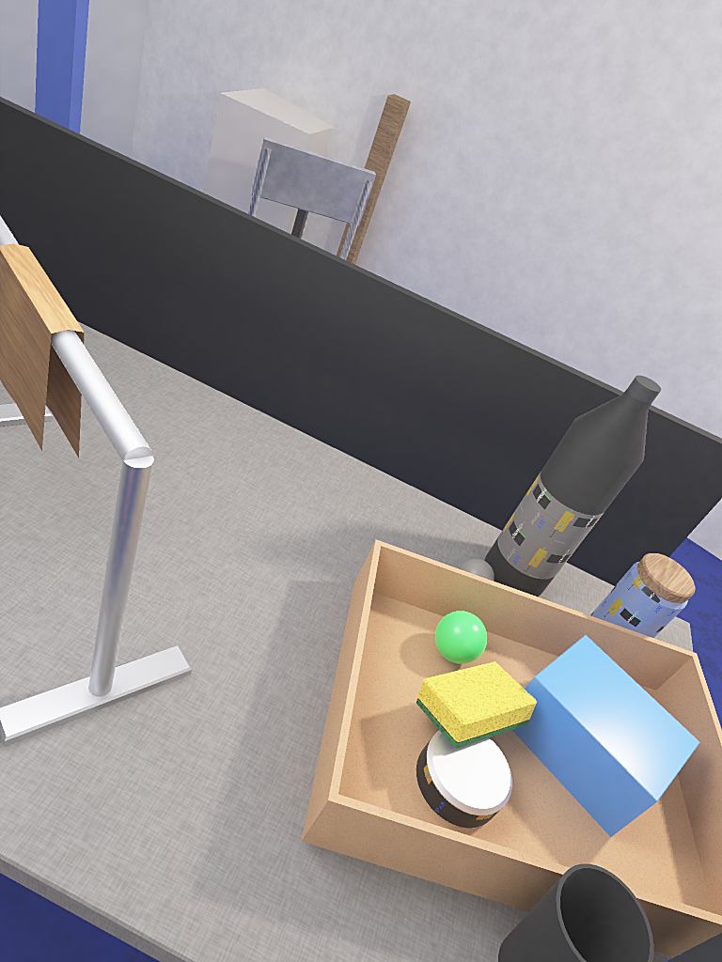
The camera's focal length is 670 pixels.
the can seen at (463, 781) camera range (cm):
59.9
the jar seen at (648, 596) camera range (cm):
74.9
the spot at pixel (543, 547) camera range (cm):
81.3
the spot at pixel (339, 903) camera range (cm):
52.6
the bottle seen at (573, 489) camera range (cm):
76.2
